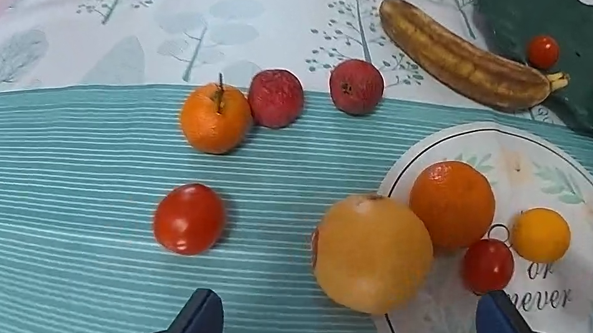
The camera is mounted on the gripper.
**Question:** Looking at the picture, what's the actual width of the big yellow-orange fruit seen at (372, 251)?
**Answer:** Somewhere near 4.9 cm.

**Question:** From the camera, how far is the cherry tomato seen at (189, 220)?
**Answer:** The depth is 16.4 cm.

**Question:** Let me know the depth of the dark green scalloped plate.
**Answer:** Roughly 32.8 cm from the viewpoint.

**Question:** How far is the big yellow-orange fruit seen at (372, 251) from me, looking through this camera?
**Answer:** Close to 14.8 cm.

